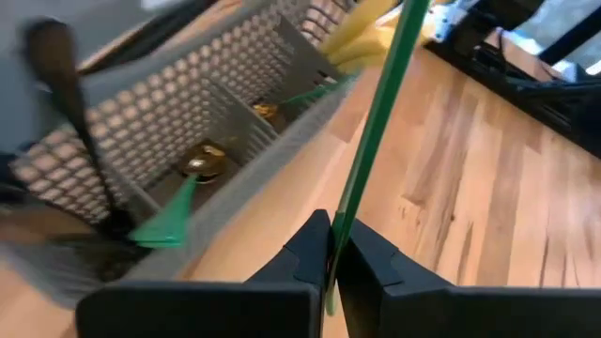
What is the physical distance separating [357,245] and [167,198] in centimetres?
27.5

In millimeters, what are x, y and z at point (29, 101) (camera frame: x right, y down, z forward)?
(-124, -32, 136)

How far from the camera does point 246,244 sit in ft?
1.02

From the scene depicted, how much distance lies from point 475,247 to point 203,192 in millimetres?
339

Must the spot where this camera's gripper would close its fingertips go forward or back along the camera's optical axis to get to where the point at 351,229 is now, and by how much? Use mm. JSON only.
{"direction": "back", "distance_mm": 25}

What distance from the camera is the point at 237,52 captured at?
26.4cm

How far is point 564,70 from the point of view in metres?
0.56

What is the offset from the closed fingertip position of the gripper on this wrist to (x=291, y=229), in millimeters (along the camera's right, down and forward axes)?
(-23, 44, 222)

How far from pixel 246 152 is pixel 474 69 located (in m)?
0.44

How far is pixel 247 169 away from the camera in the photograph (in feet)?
0.67

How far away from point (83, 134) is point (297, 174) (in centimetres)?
22.8

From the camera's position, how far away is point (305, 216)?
34.2 cm

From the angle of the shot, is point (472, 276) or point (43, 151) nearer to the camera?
point (43, 151)

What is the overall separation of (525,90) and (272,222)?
491 millimetres

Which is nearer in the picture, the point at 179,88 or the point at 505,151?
the point at 179,88

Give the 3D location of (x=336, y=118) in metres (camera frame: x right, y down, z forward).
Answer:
(0.045, -0.072, 0.410)

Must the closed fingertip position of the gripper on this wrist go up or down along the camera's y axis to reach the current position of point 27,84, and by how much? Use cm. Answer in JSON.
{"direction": "up", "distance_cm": 5.7}

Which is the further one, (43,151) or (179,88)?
(179,88)

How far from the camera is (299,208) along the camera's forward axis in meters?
0.34

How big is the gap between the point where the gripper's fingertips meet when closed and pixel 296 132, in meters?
0.14

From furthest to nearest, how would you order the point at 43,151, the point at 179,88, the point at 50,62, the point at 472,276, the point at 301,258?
1. the point at 472,276
2. the point at 179,88
3. the point at 43,151
4. the point at 50,62
5. the point at 301,258

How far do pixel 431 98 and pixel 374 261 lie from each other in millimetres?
472

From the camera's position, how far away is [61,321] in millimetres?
246

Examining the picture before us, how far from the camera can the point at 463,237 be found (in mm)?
386

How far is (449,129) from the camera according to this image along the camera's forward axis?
46.0 cm

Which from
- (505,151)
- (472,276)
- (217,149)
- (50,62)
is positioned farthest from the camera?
(505,151)

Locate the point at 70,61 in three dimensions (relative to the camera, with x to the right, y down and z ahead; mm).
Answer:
(-107, -51, 138)
